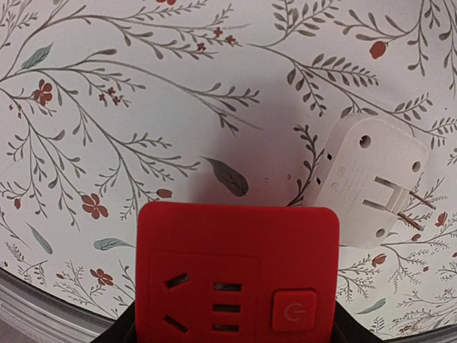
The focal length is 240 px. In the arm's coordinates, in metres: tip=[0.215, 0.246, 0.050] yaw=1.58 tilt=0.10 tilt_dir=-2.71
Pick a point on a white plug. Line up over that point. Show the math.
White plug: pixel (372, 163)
Going straight down, the gripper lands at: (234, 239)
Offset right in the picture ≈ 0.063 m
Offset up in the picture ≈ 0.049 m
Picture right, in the arm's axes = (cos(yaw), sin(yaw)) = (cos(1.58), sin(1.58)) = (-0.009, 1.000)
Picture up, in the arm's axes = (-sin(yaw), cos(yaw)) = (-1.000, -0.009)
Move = offset right × picture right + offset up × picture up = 0.063 × (-0.009, 1.000) + 0.049 × (-1.000, -0.009) = (-0.050, 0.063) m
Goal = tip + move = (0.215, 0.246) + (-0.050, 0.063) = (0.165, 0.309) m
Length of the move = √((-0.050)² + 0.063²) = 0.080 m
Already lined up (within 0.02 m)? 0.080 ≥ 0.02, so no
